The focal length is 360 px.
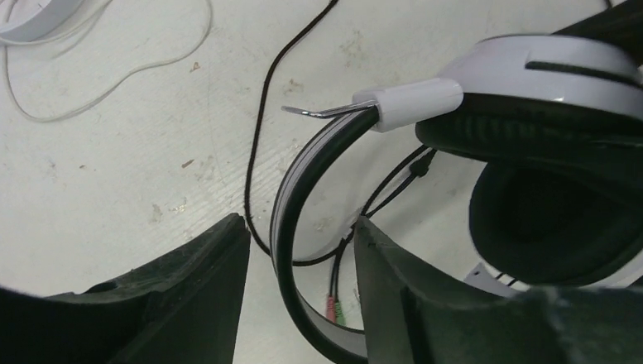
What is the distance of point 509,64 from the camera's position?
14.3cm

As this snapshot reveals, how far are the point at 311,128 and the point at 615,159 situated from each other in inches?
9.74

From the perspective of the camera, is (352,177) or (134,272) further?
(352,177)

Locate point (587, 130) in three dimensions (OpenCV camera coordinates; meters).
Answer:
(0.098, -0.019, 0.133)

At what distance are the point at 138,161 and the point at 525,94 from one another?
315mm

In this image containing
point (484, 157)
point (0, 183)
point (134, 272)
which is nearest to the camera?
point (134, 272)

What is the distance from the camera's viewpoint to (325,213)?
34.2 centimetres

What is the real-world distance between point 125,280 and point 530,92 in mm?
146

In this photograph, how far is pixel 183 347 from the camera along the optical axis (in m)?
0.076

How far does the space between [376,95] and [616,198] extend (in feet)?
0.352

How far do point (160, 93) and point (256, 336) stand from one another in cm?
24.7

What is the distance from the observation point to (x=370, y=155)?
348 millimetres

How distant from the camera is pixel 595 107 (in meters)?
0.130

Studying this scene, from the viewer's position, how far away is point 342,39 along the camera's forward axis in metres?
0.349

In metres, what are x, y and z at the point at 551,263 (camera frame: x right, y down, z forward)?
(0.121, 0.043, 0.190)

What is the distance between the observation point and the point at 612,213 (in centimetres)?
17.1

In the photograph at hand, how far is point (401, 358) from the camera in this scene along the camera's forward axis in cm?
6.6

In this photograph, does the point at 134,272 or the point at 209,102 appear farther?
the point at 209,102

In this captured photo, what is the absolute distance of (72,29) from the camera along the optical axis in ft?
1.062

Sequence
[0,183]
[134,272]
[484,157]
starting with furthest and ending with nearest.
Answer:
[0,183] > [484,157] > [134,272]

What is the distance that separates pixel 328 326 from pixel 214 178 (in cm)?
20.0

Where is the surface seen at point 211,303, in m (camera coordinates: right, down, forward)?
(-0.029, 0.032, 0.094)
